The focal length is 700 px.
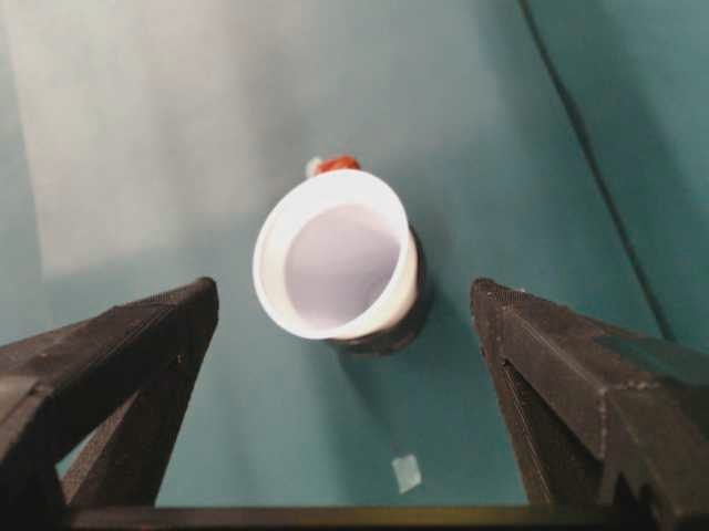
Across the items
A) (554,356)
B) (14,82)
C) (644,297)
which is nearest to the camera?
(554,356)

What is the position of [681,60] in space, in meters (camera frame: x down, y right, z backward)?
(-0.141, 0.184, -0.404)

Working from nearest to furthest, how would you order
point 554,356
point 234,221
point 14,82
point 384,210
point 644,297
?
point 554,356 → point 384,210 → point 644,297 → point 234,221 → point 14,82

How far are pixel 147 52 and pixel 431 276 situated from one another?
256 millimetres

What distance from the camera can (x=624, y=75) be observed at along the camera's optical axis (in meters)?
0.408

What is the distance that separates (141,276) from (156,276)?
0.011m

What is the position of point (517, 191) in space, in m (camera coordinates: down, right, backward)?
(-0.062, 0.086, -0.401)

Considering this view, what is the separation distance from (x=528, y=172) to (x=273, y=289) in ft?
0.564

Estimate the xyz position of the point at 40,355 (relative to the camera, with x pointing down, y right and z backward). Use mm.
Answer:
(6, -36, -76)

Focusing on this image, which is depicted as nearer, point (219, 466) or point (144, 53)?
point (219, 466)

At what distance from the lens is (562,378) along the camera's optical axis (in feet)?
0.261

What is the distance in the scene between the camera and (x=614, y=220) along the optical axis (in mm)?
387

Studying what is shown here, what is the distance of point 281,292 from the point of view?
1.092ft

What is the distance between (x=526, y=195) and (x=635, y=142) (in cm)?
7.0

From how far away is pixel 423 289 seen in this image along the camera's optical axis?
35.8 centimetres

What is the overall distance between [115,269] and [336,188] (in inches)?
7.04

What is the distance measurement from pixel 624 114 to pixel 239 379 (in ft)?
0.892

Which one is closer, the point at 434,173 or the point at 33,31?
the point at 434,173

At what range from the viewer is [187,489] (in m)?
0.390

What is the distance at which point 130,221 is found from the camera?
0.441 metres

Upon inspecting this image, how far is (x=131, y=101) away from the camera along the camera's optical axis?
0.465 meters

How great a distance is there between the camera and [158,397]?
0.104 m

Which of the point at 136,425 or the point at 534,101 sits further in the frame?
the point at 534,101
